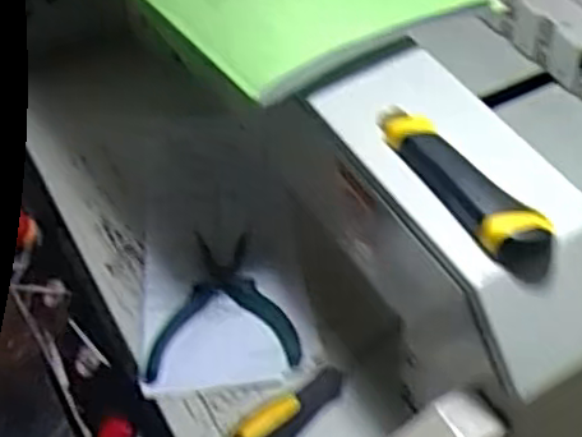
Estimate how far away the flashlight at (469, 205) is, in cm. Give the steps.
Edges: (379, 122), (549, 264)
Actual span across the view ≈ 13.7 cm
Span in the image = √((549 - 379)² + (264 - 122)²) = 222 px
Focal length ≈ 860 px
Distance = focal length · actual span / span in the image = 860 · 13.7 / 222 = 53.1 cm
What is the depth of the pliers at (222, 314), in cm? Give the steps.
Edges: (146, 354), (302, 354)
Actual span across the view ≈ 12.7 cm
Span in the image = 302 - 146 = 156 px
Distance = focal length · actual span / span in the image = 860 · 12.7 / 156 = 70.0 cm
